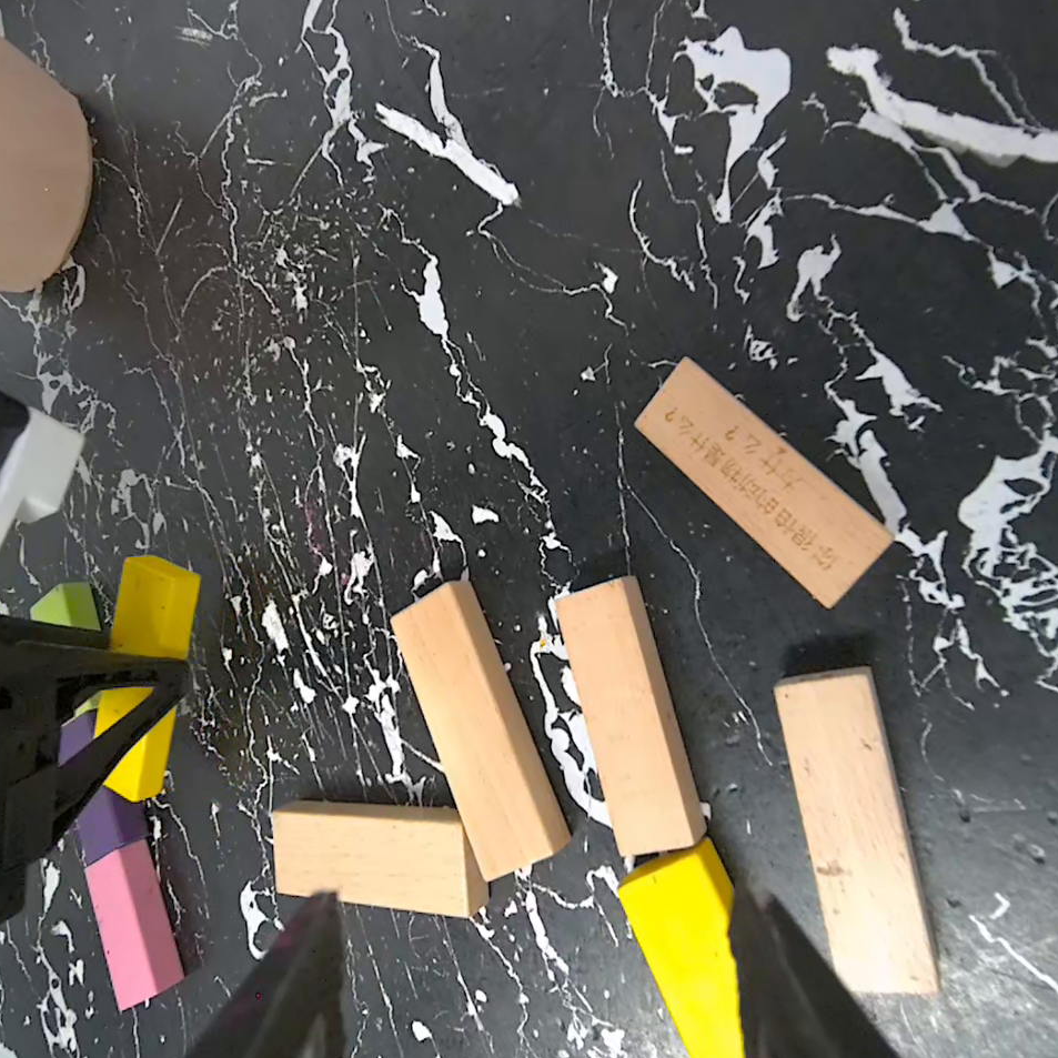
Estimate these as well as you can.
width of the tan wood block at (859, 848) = 25 millimetres
